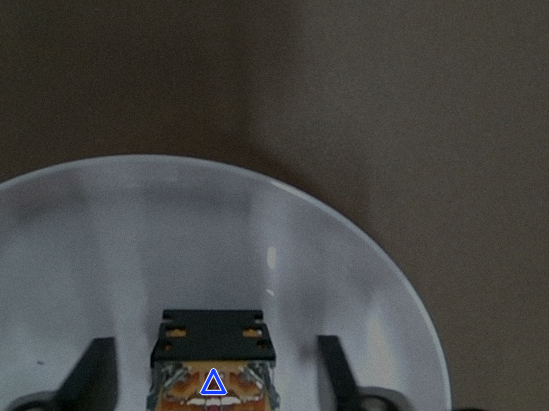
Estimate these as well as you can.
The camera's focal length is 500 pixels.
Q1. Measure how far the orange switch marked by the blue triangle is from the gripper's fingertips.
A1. 3.1 centimeters

